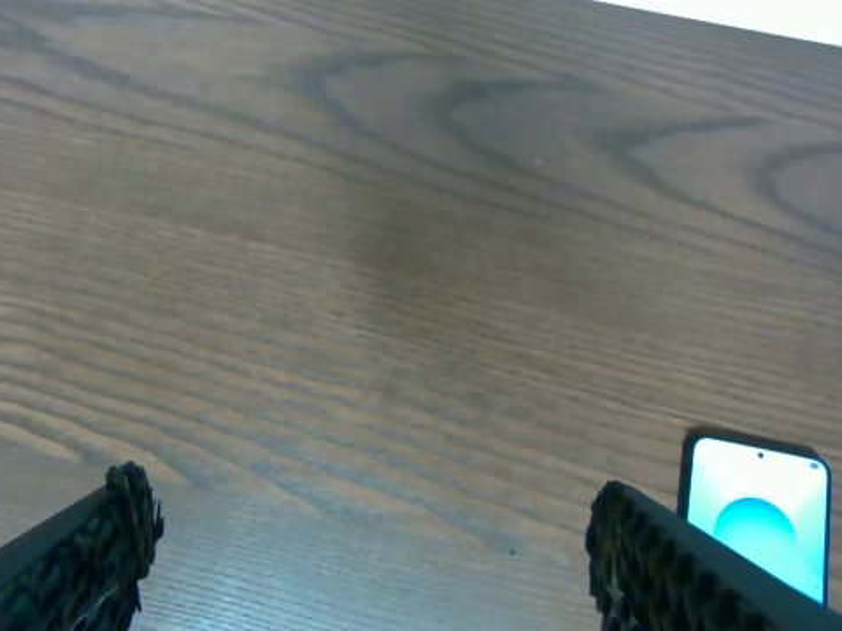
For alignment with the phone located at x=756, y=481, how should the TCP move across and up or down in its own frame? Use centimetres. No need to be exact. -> right: 20; down: 14
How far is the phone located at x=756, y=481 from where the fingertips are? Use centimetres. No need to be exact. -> 29
